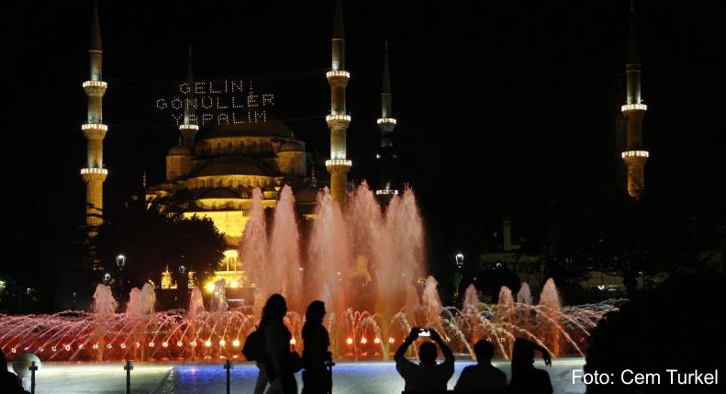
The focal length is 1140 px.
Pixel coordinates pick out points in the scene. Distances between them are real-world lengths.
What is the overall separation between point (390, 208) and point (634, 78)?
13774 mm

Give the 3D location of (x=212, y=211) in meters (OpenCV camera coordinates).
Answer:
(-7.89, 0.77, 59.57)

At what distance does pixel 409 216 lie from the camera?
35843mm

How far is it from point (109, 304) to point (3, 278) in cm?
1136

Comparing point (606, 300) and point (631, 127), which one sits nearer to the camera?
point (606, 300)

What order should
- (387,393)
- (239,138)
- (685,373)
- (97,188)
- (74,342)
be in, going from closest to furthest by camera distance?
(685,373), (387,393), (74,342), (97,188), (239,138)

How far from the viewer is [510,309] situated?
24.9 m

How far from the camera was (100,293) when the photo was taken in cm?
2997

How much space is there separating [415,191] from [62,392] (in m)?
33.2

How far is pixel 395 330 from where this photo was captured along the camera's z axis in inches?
944

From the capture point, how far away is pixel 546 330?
22.3 metres

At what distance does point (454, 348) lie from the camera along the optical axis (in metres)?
19.7

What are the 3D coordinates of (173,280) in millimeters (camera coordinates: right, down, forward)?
(-7725, 3396, 46192)

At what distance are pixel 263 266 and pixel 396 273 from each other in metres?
5.19

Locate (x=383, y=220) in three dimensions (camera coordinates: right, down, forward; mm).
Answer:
(747, 883, 42031)

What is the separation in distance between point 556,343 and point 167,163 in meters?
46.2

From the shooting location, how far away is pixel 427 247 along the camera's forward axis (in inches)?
1585

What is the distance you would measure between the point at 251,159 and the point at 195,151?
3.69 metres

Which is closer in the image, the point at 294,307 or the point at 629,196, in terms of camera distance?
the point at 294,307

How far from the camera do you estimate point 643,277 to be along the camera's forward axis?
35622mm

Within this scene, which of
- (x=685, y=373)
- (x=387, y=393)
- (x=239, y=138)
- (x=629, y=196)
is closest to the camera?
(x=685, y=373)

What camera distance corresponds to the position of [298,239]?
49971 mm

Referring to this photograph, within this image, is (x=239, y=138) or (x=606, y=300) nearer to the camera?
(x=606, y=300)
